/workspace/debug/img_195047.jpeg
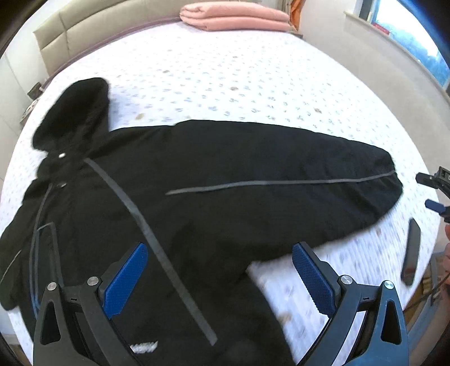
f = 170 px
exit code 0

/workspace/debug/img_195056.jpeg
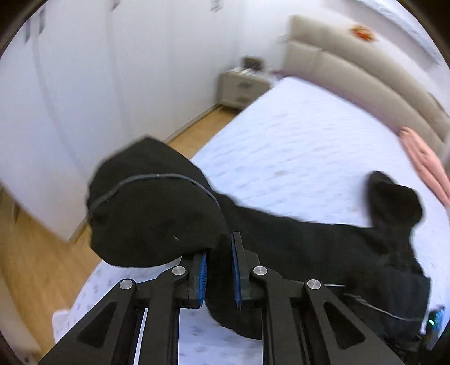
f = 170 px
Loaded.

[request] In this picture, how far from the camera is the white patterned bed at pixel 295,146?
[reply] about 46.0 cm
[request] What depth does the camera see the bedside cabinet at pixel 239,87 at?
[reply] about 128.6 cm
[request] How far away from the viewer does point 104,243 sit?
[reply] about 9.0 cm
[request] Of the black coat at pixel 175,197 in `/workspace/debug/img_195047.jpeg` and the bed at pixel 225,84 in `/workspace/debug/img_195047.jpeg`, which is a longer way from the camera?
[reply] the bed
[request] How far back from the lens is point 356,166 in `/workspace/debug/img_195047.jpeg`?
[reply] about 25.6 cm
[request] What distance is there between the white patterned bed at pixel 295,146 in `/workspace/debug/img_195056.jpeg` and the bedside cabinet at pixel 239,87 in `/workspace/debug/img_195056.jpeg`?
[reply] about 112.4 cm
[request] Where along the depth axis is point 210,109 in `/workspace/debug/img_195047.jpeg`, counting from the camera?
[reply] about 29.9 cm
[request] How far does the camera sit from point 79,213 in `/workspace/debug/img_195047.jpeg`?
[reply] about 20.1 cm
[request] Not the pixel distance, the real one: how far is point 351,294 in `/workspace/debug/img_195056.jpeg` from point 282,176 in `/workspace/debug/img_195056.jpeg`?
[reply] about 28.5 cm
